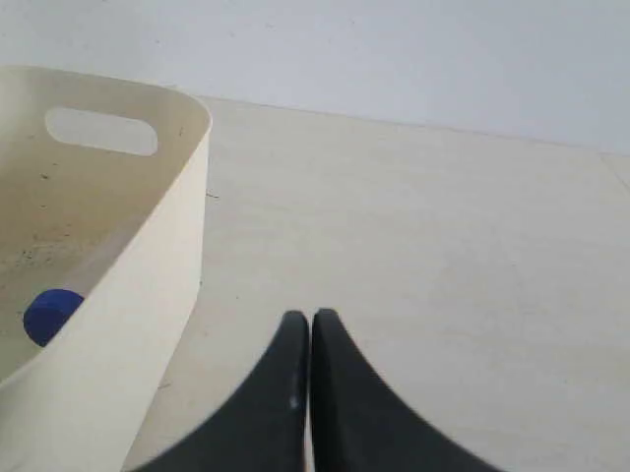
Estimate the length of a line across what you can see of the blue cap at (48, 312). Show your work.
True size ≈ 3.3 cm
Edge pixels: (28, 337), (67, 290)
Size in pixels = √((67 - 28)² + (337 - 290)²) = 61 px
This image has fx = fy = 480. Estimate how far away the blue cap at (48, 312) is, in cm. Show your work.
Depth = focal length × true size / size in pixels = 480 × 3.3 / 61 = 26.0 cm
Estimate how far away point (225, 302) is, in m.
0.36
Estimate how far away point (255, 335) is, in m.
0.34
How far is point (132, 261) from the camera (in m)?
0.19
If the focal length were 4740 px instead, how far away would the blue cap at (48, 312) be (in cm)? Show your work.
Depth = focal length × true size / size in pixels = 4740 × 3.3 / 61 = 256.4 cm
